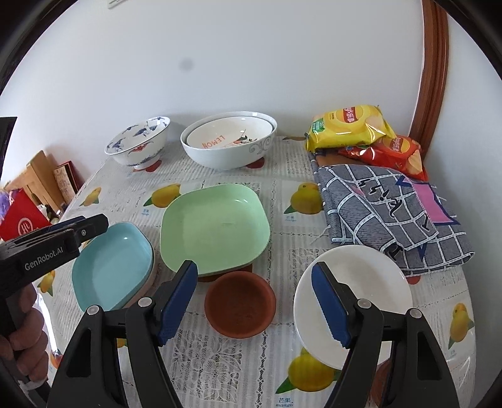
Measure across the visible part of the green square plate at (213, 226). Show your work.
True span ≈ 14.6 cm
Edges: (159, 242), (267, 218)
Span in the image = √((267 - 159)² + (242 - 218)²) = 111 px
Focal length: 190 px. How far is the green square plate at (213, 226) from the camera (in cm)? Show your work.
Distance = focal length · true span / span in the image = 190 · 14.6 / 111 = 25.0 cm
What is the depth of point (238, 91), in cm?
40.2
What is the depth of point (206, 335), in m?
0.177
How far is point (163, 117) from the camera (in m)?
0.416
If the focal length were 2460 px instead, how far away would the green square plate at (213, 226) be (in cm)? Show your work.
Distance = focal length · true span / span in the image = 2460 · 14.6 / 111 = 323.6 cm
